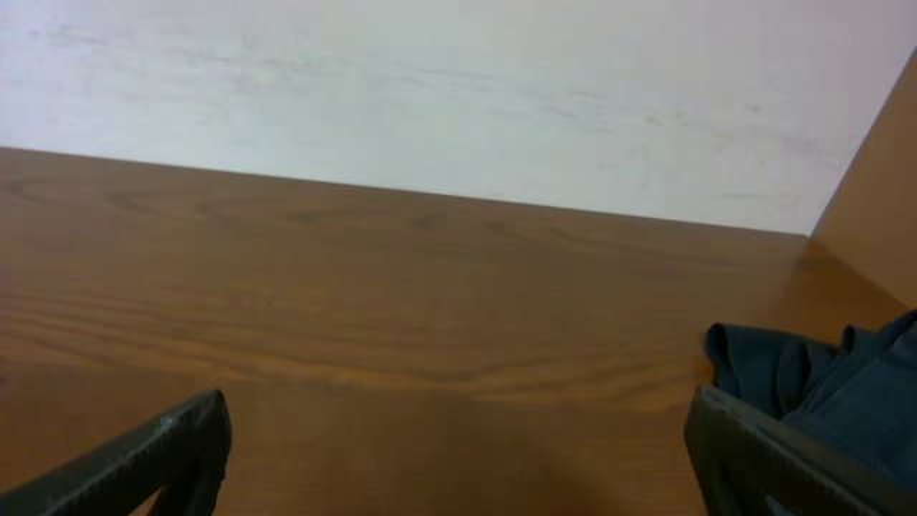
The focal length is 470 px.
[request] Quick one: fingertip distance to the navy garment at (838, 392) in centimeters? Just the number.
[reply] 34.3
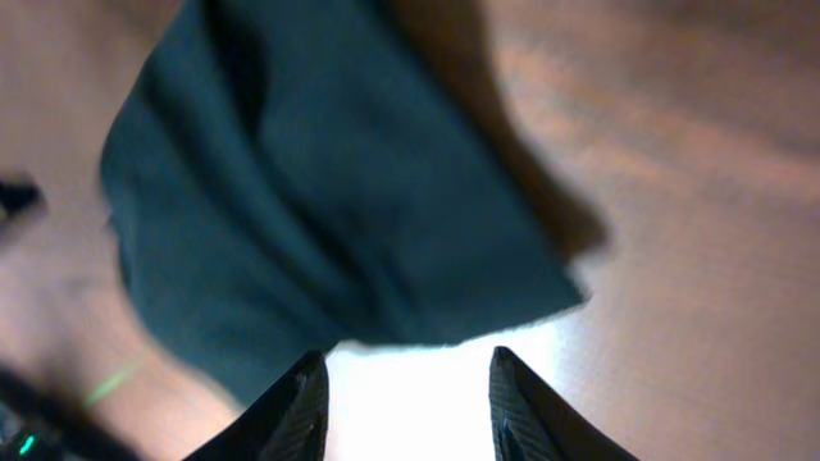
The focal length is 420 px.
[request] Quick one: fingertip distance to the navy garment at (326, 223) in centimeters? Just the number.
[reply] 12.6
